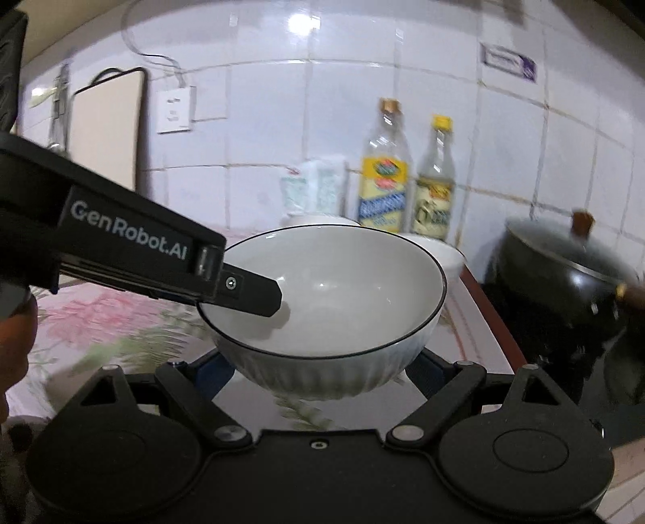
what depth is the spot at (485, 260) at 551 mm
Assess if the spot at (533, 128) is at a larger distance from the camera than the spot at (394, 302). yep
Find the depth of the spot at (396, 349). 97 mm
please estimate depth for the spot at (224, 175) 554 mm
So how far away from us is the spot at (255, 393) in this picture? 229 mm
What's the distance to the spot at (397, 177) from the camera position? 455 mm
